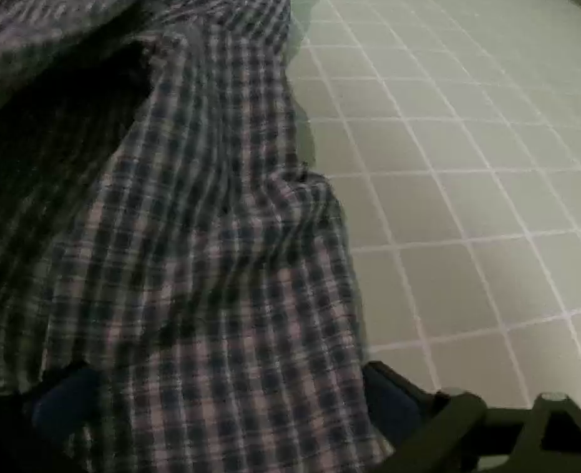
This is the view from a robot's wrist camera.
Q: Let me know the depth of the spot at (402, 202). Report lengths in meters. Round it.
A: 0.21 meters
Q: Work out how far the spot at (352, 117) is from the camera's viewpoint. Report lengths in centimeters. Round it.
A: 25 centimeters
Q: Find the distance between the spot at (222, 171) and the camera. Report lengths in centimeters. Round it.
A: 19 centimeters
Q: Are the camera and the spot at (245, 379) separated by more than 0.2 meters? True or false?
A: false
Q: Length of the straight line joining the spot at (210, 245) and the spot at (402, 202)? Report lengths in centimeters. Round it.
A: 9 centimeters
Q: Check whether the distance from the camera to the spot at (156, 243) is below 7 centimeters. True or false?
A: false
